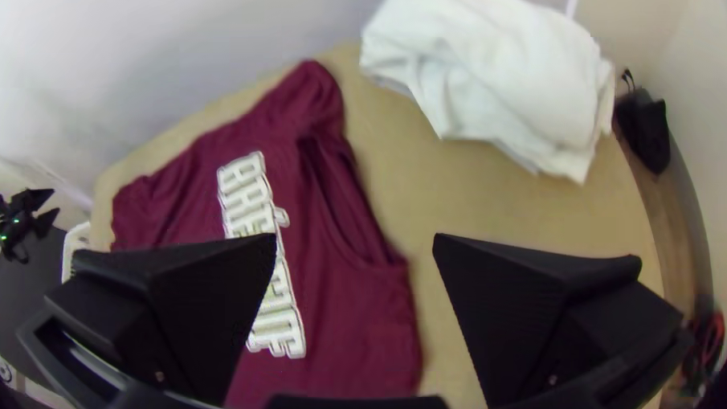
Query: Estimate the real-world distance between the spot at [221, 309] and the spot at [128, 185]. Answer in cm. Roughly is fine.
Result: 67 cm
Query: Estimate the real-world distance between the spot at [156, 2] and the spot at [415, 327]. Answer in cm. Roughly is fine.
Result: 63 cm
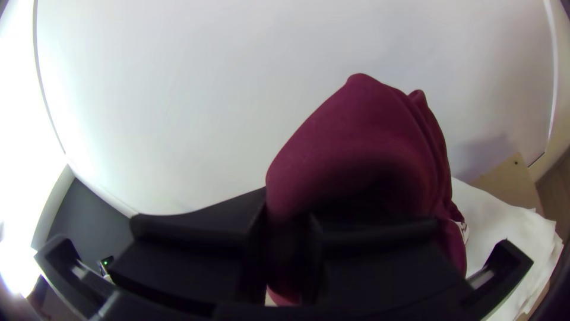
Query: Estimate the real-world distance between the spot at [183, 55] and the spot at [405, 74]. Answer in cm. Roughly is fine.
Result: 36 cm
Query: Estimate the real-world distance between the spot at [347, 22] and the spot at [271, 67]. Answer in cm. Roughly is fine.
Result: 13 cm
